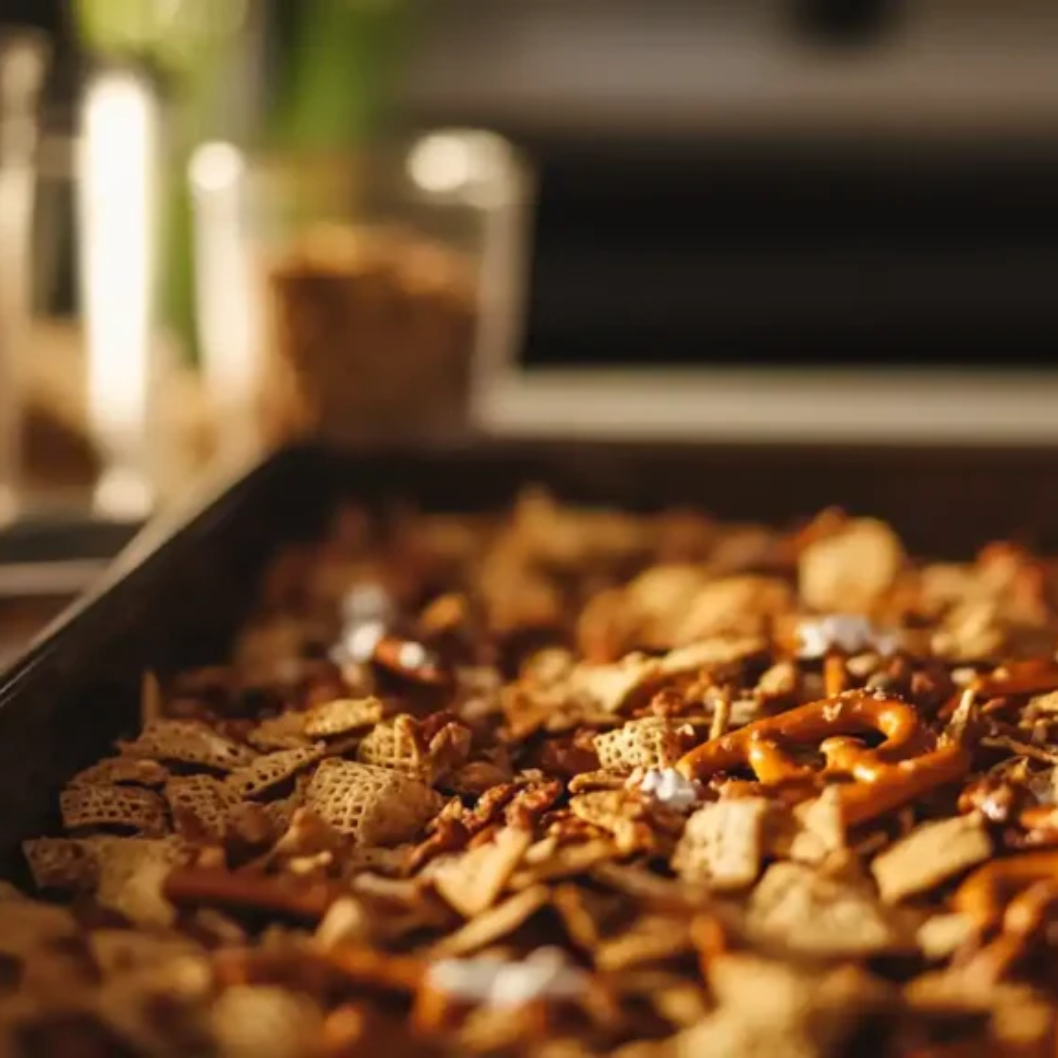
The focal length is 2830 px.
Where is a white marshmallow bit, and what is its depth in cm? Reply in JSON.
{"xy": [509, 979], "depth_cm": 39.3}
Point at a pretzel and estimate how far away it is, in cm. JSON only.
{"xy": [839, 752], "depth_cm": 46.6}
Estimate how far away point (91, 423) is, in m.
0.813
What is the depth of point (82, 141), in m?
0.791
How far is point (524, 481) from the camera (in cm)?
69.7
